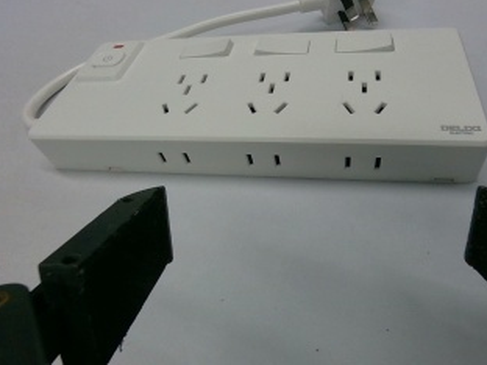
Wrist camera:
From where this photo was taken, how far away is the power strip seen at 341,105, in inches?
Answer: 6.0 in.
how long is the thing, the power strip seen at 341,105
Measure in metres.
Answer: 0.211 m.
